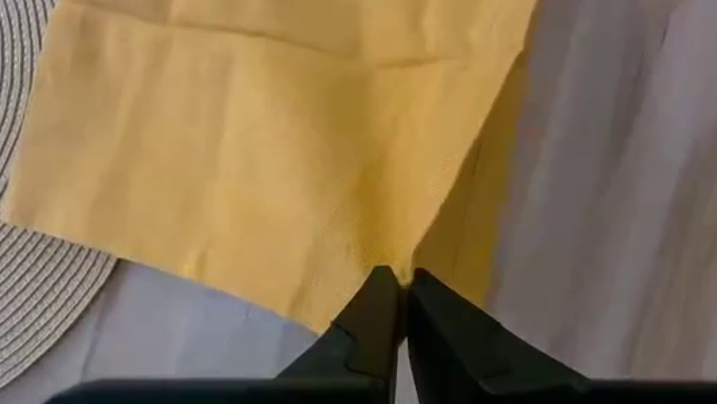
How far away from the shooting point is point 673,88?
0.191 meters

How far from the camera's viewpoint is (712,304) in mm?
184

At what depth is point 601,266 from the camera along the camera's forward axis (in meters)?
0.189

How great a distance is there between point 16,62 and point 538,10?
252mm

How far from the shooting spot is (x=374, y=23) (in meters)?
0.194

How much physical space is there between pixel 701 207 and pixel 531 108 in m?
0.084

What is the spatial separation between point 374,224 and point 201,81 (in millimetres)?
103

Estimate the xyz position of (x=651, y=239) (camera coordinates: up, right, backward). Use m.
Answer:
(-0.016, 0.127, -0.188)

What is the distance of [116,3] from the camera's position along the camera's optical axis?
20.5cm

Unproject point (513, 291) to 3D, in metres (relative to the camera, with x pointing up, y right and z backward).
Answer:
(-0.039, 0.068, -0.191)

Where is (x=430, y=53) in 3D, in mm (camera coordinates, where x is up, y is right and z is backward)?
(64, 31, -190)

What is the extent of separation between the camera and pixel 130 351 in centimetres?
20.4

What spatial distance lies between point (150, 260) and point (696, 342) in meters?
0.243

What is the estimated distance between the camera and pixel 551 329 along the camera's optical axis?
189 millimetres

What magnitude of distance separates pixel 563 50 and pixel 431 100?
0.067 metres

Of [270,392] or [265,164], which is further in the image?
[265,164]

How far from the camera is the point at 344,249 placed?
0.175 m

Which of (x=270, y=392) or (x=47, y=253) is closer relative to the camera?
(x=270, y=392)

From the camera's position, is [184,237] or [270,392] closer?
[270,392]

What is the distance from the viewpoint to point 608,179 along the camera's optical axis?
0.191m
